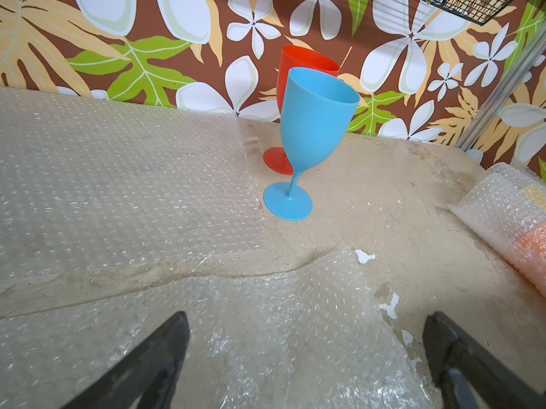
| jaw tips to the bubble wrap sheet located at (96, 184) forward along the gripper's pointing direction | 8 inches. |
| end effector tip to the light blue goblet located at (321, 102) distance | 7 inches. |
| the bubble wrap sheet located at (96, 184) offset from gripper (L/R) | 10 inches left. |
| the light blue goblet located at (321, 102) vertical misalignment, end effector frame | 2 inches up. |
